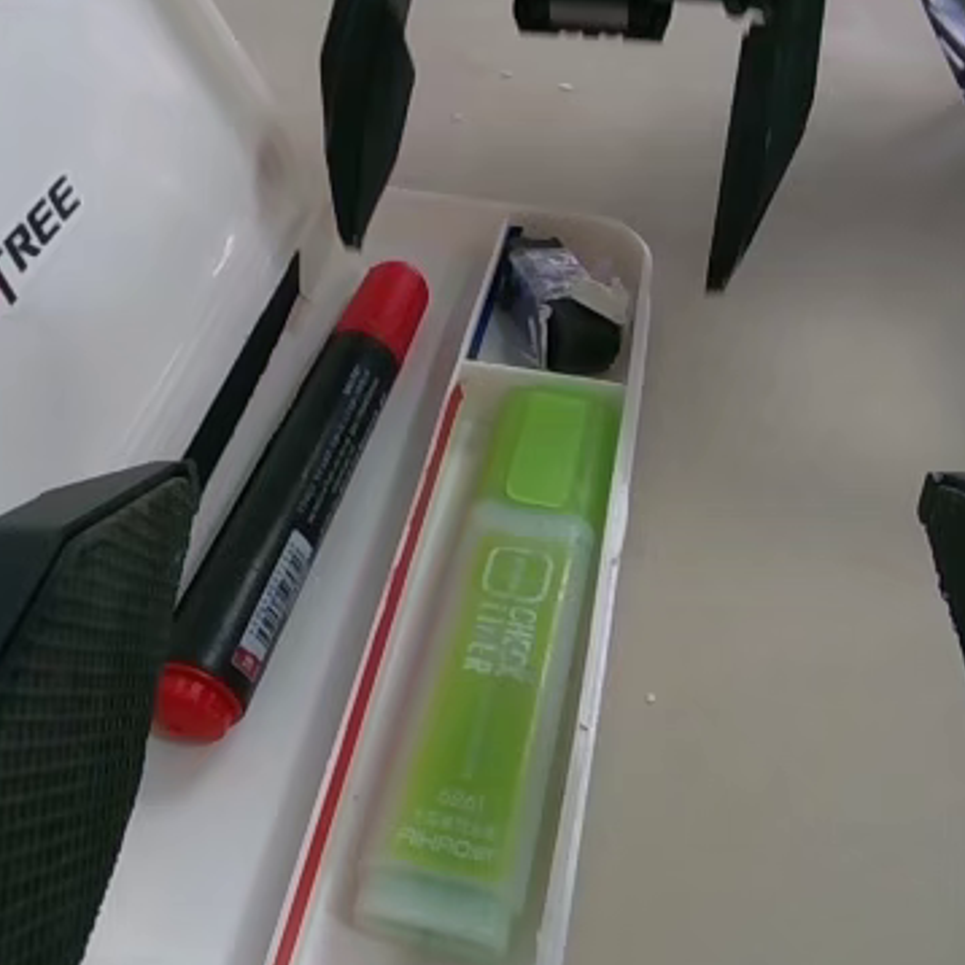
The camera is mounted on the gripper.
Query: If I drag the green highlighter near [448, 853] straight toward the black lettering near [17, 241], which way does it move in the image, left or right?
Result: left
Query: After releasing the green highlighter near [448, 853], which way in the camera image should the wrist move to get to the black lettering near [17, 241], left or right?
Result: left
